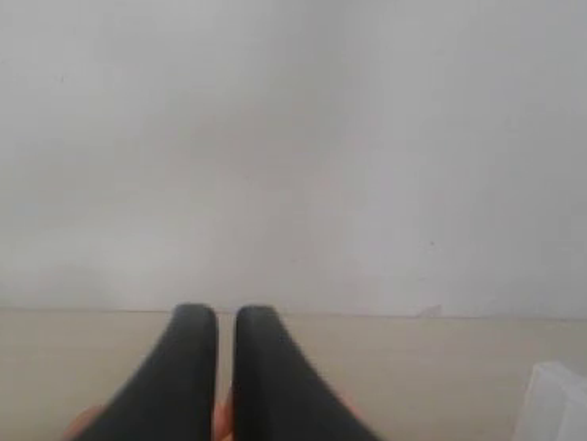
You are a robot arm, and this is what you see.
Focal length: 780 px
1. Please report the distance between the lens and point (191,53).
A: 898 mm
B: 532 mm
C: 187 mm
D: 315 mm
B
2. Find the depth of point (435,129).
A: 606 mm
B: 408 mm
A
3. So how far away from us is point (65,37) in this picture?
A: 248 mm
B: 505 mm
B
